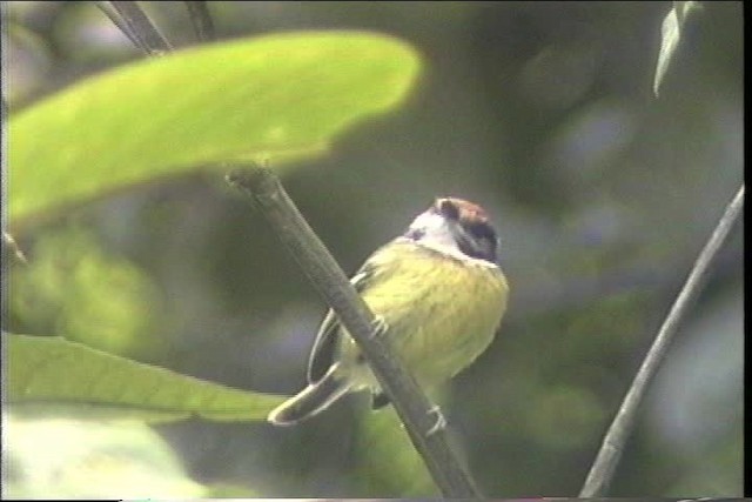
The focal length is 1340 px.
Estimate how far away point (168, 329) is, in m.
0.318
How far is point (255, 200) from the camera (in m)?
0.315
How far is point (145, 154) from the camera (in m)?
0.184
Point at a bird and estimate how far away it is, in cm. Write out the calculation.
Position in the image: (414, 308)
Endpoints: (273, 423), (494, 231)
Apparent size = sqrt((494 - 273)^2 + (423 - 231)^2) = 293 px
Actual size: about 7.0 cm
Depth = focal length * actual size / apparent size = 1340 * 7.0 / 293 = 32.0 cm
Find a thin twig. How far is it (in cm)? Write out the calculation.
Position in the image: (657, 356)
Endpoints: (586, 495), (742, 185)
Apparent size = sqrt((742 - 586)^2 + (495 - 185)^2) = 347 px
Actual size: about 8.5 cm
Depth = focal length * actual size / apparent size = 1340 * 8.5 / 347 = 32.8 cm
